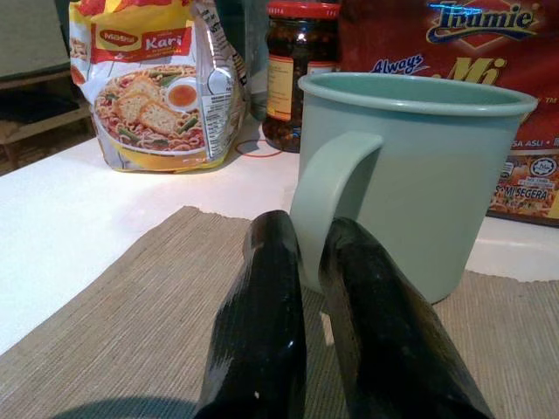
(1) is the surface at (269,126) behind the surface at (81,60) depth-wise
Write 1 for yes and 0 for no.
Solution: 1
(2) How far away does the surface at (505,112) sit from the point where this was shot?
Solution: ~111 millimeters.
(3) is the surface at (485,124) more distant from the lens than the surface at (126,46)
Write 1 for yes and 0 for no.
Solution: 0
